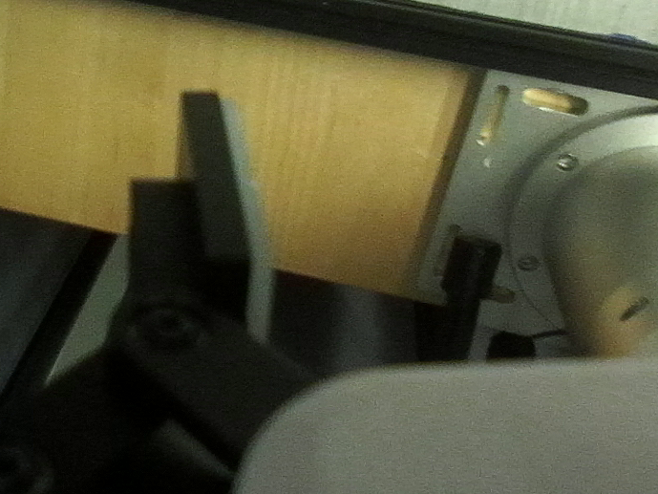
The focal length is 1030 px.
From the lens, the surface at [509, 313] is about 56 centimetres away.
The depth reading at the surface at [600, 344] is 41 centimetres.
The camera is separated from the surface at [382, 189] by 54 centimetres.
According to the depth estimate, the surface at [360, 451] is 8 centimetres from the camera.
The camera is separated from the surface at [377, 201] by 54 centimetres.
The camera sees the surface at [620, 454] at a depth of 8 centimetres.
